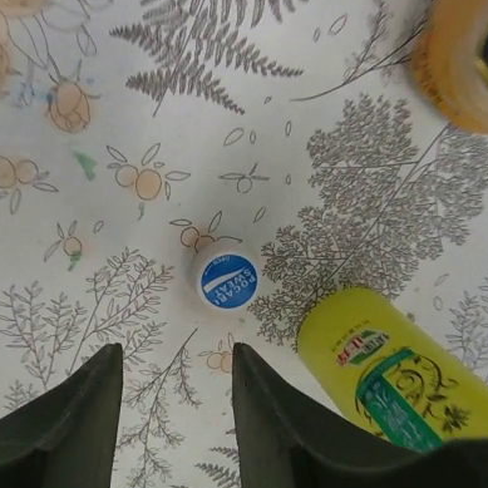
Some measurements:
Q1. Going by the image alone, is the blue cap near 227,280 on the right or the left of the yellow bottle?
A. right
B. left
A1. B

Q2. which way does the blue cap near 227,280 move in the image to get to the yellow bottle, up or down?
A. down
B. up
A2. A

Q3. Is the blue cap near 227,280 wider than 2 inches across?
A. No
B. Yes
A3. A

